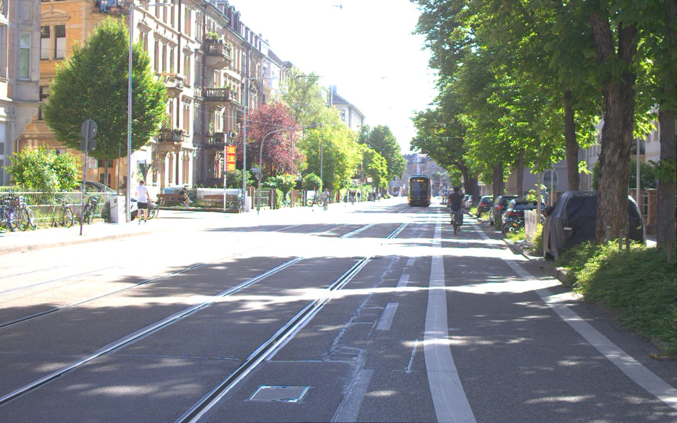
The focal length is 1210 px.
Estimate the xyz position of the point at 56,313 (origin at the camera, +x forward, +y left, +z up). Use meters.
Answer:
(13.79, 3.19, -1.20)

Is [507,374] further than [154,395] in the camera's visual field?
Yes

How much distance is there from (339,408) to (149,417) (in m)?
1.29

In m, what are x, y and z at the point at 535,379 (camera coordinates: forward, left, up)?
(9.62, -1.58, -1.36)

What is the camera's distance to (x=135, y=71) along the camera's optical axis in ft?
187

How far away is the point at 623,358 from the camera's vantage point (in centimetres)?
1094

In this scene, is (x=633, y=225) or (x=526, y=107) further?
(x=526, y=107)

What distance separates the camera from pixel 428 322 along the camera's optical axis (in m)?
13.4

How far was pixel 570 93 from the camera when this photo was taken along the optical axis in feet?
115

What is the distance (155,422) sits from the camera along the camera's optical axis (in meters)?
7.69

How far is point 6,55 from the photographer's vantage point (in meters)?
50.4

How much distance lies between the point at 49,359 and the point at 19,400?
6.41ft

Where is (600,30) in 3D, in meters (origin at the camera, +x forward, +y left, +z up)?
(22.08, -4.83, 3.22)

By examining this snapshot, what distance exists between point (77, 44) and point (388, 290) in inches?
2303

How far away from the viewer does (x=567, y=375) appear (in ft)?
32.8

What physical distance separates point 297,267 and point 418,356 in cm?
1082

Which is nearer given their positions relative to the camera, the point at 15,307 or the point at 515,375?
the point at 515,375

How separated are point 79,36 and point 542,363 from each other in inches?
2558

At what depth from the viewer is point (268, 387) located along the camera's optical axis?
9.02m

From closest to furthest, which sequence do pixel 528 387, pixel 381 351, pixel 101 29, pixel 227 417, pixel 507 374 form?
pixel 227 417 < pixel 528 387 < pixel 507 374 < pixel 381 351 < pixel 101 29

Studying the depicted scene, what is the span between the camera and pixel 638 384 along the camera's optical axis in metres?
9.50

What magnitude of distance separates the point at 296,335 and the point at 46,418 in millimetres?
4749

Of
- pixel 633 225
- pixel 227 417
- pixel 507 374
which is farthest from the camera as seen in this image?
pixel 633 225
